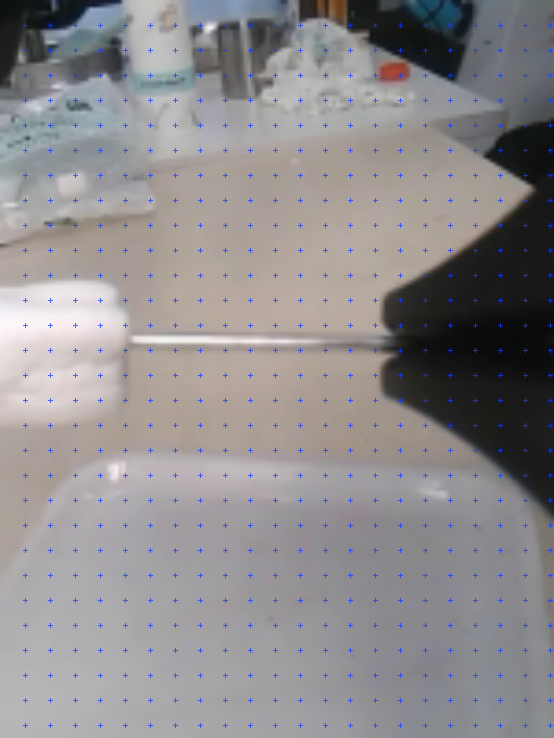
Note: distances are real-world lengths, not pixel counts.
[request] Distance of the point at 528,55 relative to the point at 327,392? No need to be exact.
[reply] roughly 52 inches
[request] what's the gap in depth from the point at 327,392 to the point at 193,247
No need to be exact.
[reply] About 7 inches further away.
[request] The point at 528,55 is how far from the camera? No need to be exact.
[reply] Roughly 60 inches.
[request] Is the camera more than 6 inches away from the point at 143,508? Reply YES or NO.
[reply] YES
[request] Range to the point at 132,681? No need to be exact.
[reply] I'd say 11 inches.
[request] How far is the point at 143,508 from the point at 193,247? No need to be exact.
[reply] Roughly 12 inches in a straight line.
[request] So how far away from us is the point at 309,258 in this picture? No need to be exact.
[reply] About 22 inches.
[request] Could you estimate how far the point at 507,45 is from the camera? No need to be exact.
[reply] I'd estimate 59 inches.
